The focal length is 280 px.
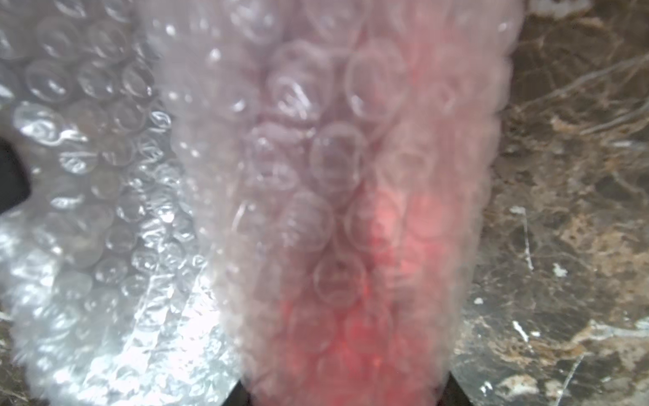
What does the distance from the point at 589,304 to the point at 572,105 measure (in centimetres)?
6.9

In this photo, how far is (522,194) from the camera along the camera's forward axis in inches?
3.61

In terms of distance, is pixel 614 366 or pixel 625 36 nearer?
pixel 625 36

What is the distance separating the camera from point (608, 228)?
0.09 meters

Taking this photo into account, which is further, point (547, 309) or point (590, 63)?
point (547, 309)

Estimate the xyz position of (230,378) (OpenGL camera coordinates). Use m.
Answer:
(-0.047, -0.083, -0.145)

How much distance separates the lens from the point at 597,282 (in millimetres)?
94

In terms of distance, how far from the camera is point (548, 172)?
0.289 ft

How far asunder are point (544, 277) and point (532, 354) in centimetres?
3.4

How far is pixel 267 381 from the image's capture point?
8.3cm

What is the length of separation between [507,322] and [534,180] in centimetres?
5.4

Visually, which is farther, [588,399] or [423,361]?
[588,399]

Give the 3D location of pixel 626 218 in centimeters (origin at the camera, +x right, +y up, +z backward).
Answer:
(10.0, -0.5, -8.6)

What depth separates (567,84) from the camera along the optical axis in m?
0.08

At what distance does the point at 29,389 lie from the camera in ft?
0.64

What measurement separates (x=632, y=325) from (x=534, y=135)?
0.260 ft

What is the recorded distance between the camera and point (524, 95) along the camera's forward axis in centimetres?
8.4
